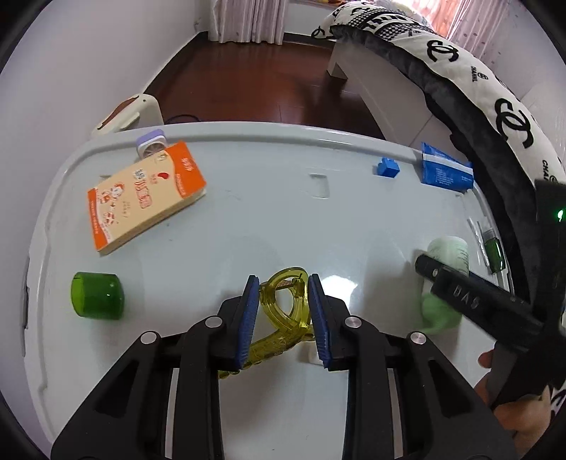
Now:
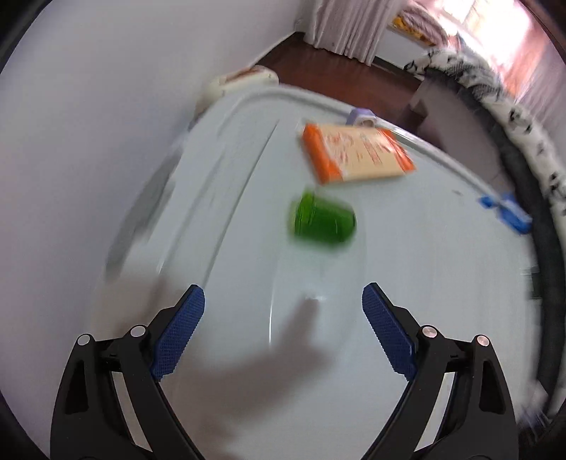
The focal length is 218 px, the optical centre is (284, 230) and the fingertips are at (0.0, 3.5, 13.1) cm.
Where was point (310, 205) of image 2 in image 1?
[79, 286]
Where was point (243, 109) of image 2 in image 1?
[65, 187]
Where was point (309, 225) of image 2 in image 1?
[82, 306]
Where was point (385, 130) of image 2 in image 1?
[177, 145]
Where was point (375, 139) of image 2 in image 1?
[153, 169]
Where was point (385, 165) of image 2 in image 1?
[156, 203]
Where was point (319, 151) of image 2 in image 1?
[93, 218]
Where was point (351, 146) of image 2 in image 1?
[120, 197]
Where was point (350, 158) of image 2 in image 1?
[116, 214]
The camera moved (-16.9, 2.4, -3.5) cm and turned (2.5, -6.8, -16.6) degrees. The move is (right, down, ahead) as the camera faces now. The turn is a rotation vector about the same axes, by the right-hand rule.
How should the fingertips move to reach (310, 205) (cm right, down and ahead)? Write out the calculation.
Match in image 1: (79, 286)
Lens distortion: too large to triangulate
Depth by eye ≈ 15.5 cm
Right of the camera = (x − centre x) × depth / focal length = (310 − 284) × 15.5 / 218 = 1.8 cm
Down from the camera = (y − centre y) × depth / focal length = (205 − 230) × 15.5 / 218 = -1.8 cm
Offset = (right, down, depth) − fingertips = (1.8, -1.8, 15.5) − (0.0, 3.5, 13.1) = (1.8, -5.3, 2.4) cm
Between the fingers? no
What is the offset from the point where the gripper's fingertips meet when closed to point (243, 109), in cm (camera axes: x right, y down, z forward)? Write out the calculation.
Match in image 1: (65, 187)
Lens distortion: too large to triangulate
Depth by eye ≈ 21.9 cm
Right of the camera ≈ -4.7 cm
Down from the camera ≈ -13.8 cm
Offset = (right, down, depth) − fingertips = (-4.7, -13.8, 21.9) − (0.0, 3.5, 13.1) = (-4.7, -17.3, 8.8) cm
Between the fingers? no
